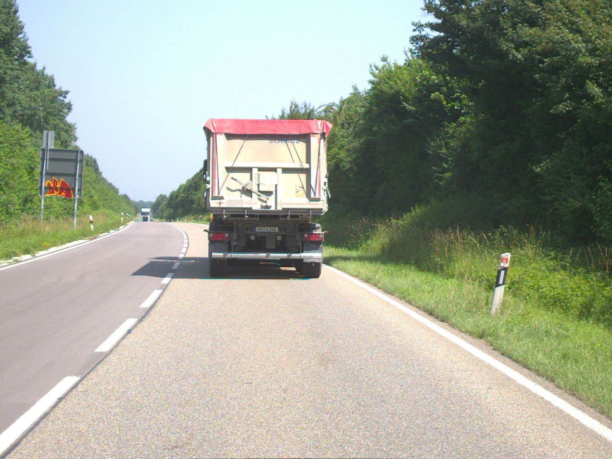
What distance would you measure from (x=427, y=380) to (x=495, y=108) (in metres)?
25.2

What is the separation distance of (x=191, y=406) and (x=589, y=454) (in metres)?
3.21

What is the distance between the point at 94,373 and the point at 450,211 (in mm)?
27402

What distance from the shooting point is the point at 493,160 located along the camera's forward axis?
38508 mm

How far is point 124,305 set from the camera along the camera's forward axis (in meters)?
19.9

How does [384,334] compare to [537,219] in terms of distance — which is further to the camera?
[537,219]

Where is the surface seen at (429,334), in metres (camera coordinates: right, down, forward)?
(1.49, 1.26, 15.92)

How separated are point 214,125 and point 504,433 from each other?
60.7ft

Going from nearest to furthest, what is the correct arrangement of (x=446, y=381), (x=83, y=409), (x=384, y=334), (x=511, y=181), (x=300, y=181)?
(x=83, y=409) → (x=446, y=381) → (x=384, y=334) → (x=300, y=181) → (x=511, y=181)

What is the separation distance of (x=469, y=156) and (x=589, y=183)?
41.4ft

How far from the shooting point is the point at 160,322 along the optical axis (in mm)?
17134

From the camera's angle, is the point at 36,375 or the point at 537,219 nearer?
the point at 36,375

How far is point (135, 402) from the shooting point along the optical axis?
10.4 m

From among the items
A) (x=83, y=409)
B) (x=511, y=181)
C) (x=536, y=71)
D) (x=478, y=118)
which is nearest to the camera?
(x=83, y=409)

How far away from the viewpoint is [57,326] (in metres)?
16.2

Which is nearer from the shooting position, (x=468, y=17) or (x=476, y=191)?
(x=468, y=17)

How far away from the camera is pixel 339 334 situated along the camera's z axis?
1580 centimetres

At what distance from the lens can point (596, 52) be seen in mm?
29982

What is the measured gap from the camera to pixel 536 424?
9.29 meters

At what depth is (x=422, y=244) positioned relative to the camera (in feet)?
114

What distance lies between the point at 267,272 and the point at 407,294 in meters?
7.36

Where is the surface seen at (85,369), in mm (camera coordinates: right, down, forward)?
(-2059, 1299, 12198)

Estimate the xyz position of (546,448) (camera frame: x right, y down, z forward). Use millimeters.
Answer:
(1545, 1398, 8446)
